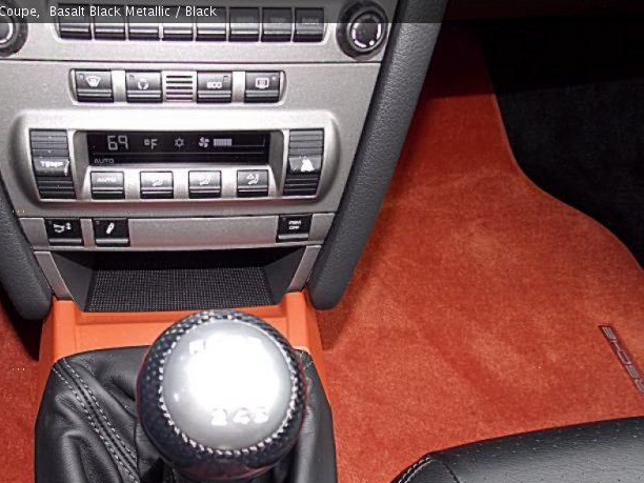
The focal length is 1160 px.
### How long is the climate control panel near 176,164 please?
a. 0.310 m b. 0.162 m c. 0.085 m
b

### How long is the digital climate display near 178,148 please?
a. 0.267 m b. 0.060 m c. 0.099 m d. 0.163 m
c

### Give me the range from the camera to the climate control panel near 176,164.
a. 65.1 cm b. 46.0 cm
a

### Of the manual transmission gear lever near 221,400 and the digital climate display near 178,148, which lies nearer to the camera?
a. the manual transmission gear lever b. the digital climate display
a

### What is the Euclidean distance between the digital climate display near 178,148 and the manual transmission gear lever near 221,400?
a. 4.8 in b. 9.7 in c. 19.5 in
b

